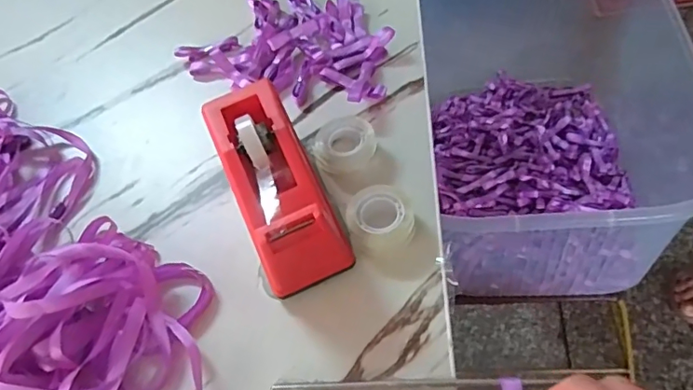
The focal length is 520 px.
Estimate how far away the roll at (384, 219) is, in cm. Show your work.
Endpoints: (345, 219), (415, 219)
Physical size: about 5.0 cm
Size in the image = 415 - 345 = 70 px
Distance = focal length * physical size / size in the image = 520 * 5.0 / 70 = 37.1 cm
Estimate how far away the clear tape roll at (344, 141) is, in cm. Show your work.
Endpoints: (312, 145), (377, 145)
Physical size: about 5.1 cm
Size in the image = 377 - 312 = 65 px
Distance = focal length * physical size / size in the image = 520 * 5.1 / 65 = 40.8 cm
